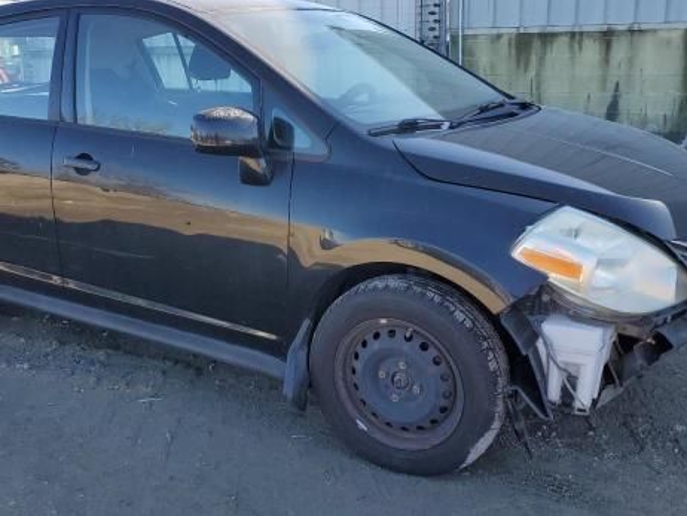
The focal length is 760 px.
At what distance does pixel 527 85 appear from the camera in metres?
9.28

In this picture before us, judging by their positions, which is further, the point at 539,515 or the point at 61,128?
the point at 61,128

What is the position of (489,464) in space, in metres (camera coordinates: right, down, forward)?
(0.55, 0.78, 2.94)

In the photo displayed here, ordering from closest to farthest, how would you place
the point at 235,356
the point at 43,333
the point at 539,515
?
the point at 539,515, the point at 235,356, the point at 43,333

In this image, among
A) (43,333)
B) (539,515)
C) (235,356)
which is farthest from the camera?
(43,333)

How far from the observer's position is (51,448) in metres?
3.10

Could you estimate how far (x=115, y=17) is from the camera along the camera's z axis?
11.1 feet

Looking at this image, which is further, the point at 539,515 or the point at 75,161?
the point at 75,161

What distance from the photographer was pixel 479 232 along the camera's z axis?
257 centimetres

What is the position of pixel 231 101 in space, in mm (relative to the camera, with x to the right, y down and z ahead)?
(-458, -637, 3072)

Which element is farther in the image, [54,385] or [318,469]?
[54,385]

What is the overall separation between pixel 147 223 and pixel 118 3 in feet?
3.41

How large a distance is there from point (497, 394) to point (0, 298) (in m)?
2.71

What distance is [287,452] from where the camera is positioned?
305 cm

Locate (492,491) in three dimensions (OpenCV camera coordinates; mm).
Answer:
(535, 838, 2788)

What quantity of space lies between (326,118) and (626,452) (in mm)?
1731

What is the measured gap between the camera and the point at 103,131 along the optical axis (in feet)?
11.0

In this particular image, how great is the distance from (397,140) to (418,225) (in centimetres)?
38

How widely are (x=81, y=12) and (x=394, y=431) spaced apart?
7.74 ft

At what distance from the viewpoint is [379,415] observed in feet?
9.48

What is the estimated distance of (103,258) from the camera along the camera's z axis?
3.43 m

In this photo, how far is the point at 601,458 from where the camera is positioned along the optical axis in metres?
2.98

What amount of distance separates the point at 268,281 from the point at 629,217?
1333 mm
